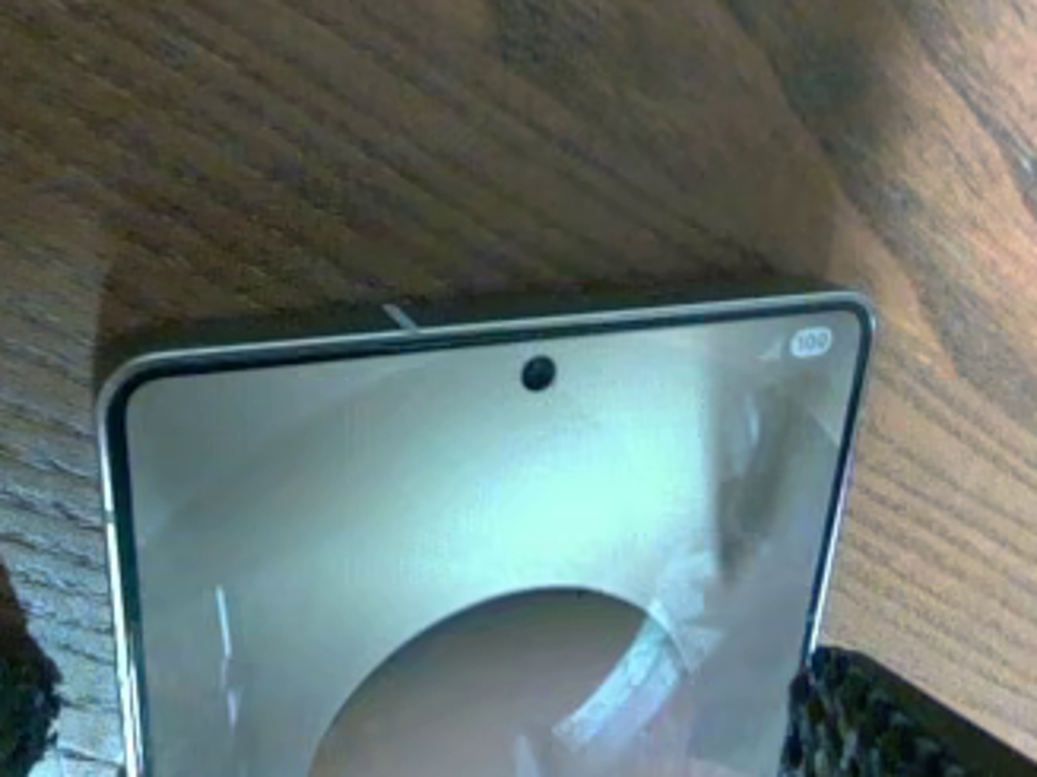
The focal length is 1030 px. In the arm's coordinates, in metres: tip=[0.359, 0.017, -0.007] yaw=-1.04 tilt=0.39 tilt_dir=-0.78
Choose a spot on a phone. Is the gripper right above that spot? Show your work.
Phone: pixel (474, 515)
Spot straight below the gripper: (378, 675)
Gap right in the image ≈ 0.010 m
Gap up in the image ≈ 0.016 m
Image right, in the arm's axes = (cos(yaw), sin(yaw)) = (cos(-1.04), sin(-1.04)) = (0.506, -0.862)
Image up, in the arm's axes = (-sin(yaw), cos(yaw)) = (0.862, 0.506)
Move = gap right × image right + gap up × image up = 0.010 × (0.506, -0.862) + 0.016 × (0.862, 0.506) = (0.019, -0.001) m
New position = tip + move = (0.359, 0.017) + (0.019, -0.001) = (0.378, 0.016) m
Length of the move = √(0.019² + (-0.001)²) = 0.019 m
Lined up (within 0.02 m)? 0.019 < 0.02, so yes
